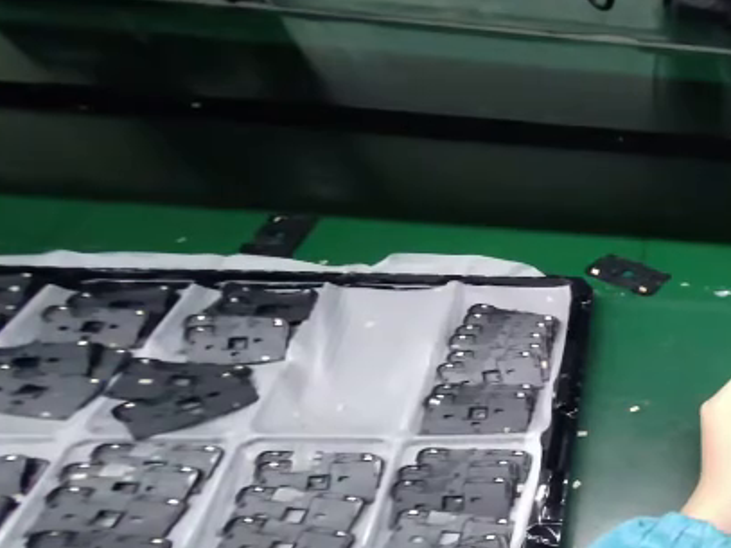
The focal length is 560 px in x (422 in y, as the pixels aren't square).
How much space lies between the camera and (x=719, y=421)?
0.278 metres

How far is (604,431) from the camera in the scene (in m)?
0.385

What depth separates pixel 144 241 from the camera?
737 millimetres

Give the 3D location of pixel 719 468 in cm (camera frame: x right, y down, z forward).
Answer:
(15.4, 12.8, 25.6)

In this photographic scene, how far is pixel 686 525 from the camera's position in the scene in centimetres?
24.1

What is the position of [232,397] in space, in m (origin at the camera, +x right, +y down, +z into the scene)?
(-0.089, 0.113, 0.502)

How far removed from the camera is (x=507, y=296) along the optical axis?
503 mm

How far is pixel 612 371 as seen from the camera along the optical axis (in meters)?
0.426

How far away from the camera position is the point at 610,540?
0.271 meters

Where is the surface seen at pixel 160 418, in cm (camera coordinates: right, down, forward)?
(-12.7, 12.9, 50.2)

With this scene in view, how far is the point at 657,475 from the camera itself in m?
0.337

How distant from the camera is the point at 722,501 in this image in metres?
0.245
